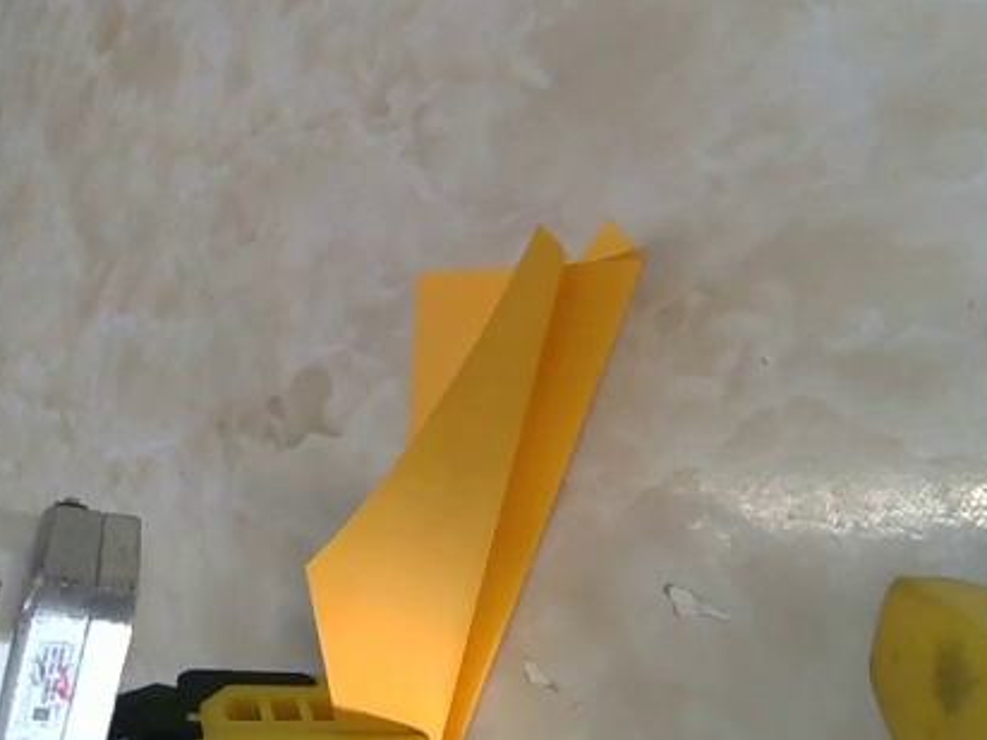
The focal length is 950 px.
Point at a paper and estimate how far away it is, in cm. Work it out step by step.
Position in the image: (418, 583)
Opposite edges: (364, 711), (547, 233)
Size in pixels = sqrt((547 - 364)^2 + (711 - 233)^2) = 512 px
Physical size ≈ 13.7 cm
Depth = focal length * physical size / size in pixels = 950 * 13.7 / 512 = 25.4 cm
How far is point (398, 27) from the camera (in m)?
0.32
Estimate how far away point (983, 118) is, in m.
0.18
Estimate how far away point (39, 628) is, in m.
0.20
